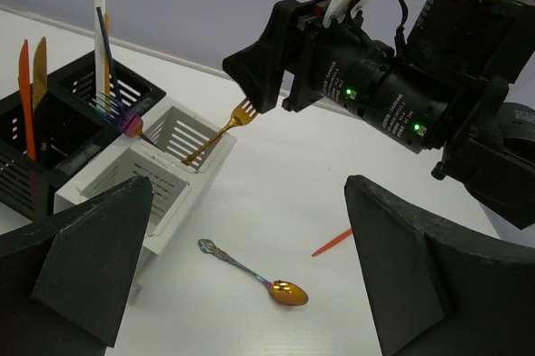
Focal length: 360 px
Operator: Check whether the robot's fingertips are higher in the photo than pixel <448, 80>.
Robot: No.
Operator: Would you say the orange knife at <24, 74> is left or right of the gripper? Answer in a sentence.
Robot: Horizontally, the orange knife at <24, 74> is offset from the gripper to the left.
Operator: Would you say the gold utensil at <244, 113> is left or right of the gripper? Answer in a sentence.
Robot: Horizontally, the gold utensil at <244, 113> is offset from the gripper to the left.
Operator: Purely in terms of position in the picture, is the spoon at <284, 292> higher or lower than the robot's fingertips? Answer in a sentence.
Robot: In the picture, the spoon at <284, 292> appears lower than the robot's fingertips.
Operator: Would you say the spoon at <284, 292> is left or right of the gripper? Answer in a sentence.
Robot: Horizontally, the spoon at <284, 292> is offset from the gripper to the right.
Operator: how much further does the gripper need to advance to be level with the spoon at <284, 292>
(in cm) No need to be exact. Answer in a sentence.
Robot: The gripper's remaining advance to be level with the spoon at <284, 292> is 6 cm.
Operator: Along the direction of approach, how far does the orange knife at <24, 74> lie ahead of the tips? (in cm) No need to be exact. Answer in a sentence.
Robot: The gripper's remaining advance to be level with the orange knife at <24, 74> is 18 cm.
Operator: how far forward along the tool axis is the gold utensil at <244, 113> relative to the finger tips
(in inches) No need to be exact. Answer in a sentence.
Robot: Ignoring sideways offset, the gold utensil at <244, 113> is ahead of the fingertips along the approach axis by 6 in.
